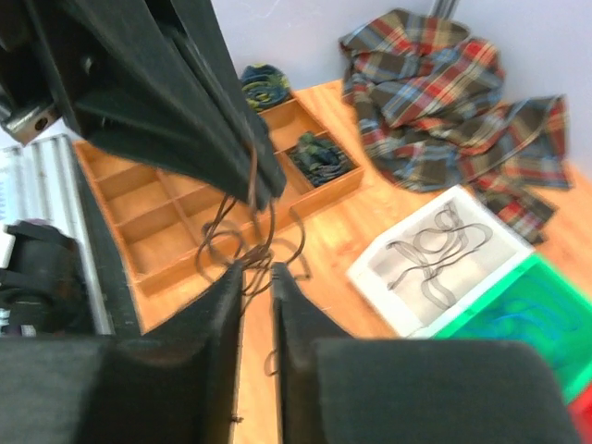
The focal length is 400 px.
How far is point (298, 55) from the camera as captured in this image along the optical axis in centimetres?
72.3

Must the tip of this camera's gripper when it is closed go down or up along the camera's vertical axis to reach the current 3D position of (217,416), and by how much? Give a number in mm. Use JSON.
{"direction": "down", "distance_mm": 20}

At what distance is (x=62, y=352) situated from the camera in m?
0.032

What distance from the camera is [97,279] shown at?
0.508 metres

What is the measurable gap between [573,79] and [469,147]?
0.186 m

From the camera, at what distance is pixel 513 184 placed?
623mm

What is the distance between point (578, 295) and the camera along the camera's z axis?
45.3 centimetres

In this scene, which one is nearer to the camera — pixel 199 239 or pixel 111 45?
pixel 111 45

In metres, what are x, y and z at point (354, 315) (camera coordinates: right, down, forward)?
(0.073, 0.118, 0.504)

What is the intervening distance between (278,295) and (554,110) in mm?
712

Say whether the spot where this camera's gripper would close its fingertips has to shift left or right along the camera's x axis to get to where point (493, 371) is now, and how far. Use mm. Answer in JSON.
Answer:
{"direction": "right", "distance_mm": 30}

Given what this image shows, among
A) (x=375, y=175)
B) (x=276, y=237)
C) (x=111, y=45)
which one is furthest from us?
(x=375, y=175)

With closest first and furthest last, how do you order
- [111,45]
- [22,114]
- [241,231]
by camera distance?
1. [111,45]
2. [22,114]
3. [241,231]

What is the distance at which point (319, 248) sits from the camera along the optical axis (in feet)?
1.814

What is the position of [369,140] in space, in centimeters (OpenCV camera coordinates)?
(11.7, -13.1, 64.1)

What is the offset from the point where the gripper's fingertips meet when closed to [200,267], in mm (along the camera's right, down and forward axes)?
(-111, 41, 362)

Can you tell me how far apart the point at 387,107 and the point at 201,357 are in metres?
0.646

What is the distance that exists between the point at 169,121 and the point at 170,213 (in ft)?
1.362

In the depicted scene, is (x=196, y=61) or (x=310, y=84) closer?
(x=196, y=61)

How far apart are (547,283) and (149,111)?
0.488m

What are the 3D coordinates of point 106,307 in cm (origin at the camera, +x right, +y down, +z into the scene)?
(-24.3, 11.0, 49.8)

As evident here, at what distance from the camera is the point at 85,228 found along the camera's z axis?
0.548 metres

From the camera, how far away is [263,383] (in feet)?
1.485

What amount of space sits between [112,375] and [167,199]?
0.569 metres

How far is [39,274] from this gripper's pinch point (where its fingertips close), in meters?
0.312

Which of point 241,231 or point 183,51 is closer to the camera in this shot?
point 183,51

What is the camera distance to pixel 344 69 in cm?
80.1
